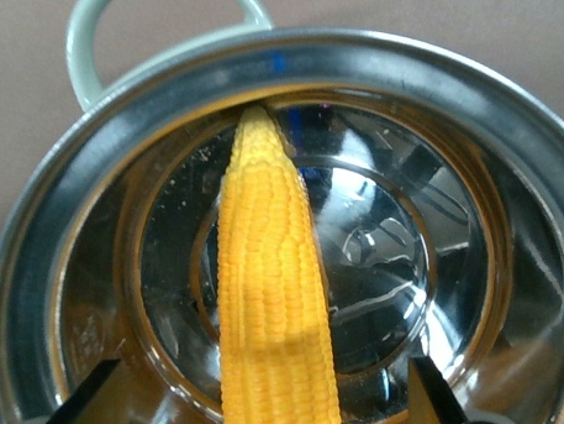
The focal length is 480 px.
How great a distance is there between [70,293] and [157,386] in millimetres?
82

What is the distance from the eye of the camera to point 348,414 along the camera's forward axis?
11.03 inches

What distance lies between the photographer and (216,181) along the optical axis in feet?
0.758

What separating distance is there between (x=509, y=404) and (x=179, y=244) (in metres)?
0.172

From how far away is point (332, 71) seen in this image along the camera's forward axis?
5.63 inches

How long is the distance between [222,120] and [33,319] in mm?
96

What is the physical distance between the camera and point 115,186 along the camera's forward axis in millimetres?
178

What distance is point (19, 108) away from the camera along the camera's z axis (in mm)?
277

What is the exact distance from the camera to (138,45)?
0.884 feet

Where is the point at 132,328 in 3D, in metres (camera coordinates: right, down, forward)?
(-0.071, 0.055, 0.234)

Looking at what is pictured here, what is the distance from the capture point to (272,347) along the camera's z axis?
168 mm

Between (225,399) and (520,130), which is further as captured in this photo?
(225,399)

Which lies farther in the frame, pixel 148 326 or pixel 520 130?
pixel 148 326

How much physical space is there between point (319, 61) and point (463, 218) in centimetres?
16.0

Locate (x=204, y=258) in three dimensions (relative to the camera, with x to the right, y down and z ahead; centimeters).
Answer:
(-3.9, 2.4, 24.6)

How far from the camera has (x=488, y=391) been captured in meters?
0.241

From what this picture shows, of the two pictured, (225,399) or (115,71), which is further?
(115,71)

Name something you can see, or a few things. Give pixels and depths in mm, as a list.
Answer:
- corn (274, 310): 168 mm
